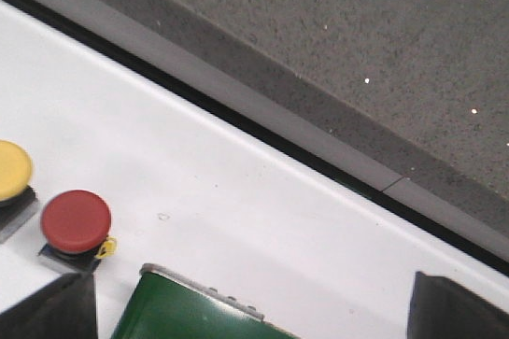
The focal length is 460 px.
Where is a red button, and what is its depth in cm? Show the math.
Location: (76, 218)
Opposite edges: (62, 193), (90, 248)
Span in the image = sqrt((90 - 62)^2 + (248 - 193)^2) = 62 px
Actual span ≈ 3.7 cm
Distance = focal length * actual span / span in the image = 460 * 3.7 / 62 = 27.5 cm
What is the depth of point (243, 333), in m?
0.280
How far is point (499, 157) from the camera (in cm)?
41.3
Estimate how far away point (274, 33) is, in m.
0.368
